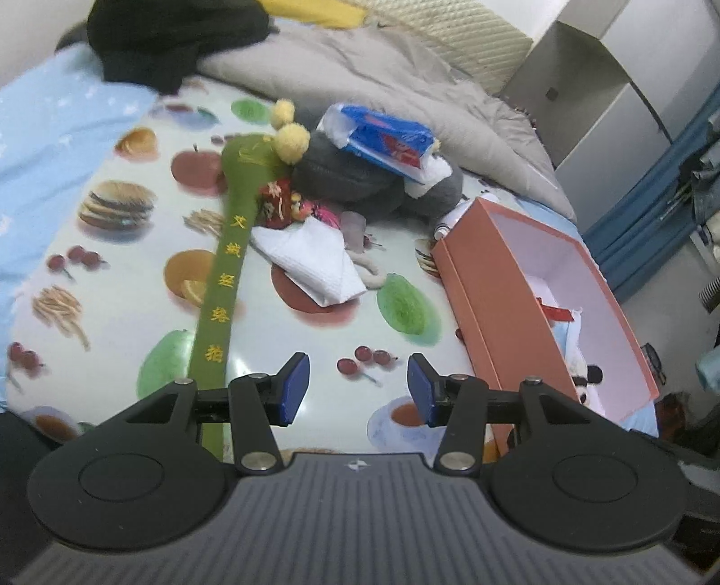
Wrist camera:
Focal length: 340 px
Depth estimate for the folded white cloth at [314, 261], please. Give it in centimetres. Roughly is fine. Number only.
37
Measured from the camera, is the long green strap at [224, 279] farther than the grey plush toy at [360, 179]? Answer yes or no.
No
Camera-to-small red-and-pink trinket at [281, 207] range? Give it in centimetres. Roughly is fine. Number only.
38
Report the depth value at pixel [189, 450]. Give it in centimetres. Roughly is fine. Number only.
6
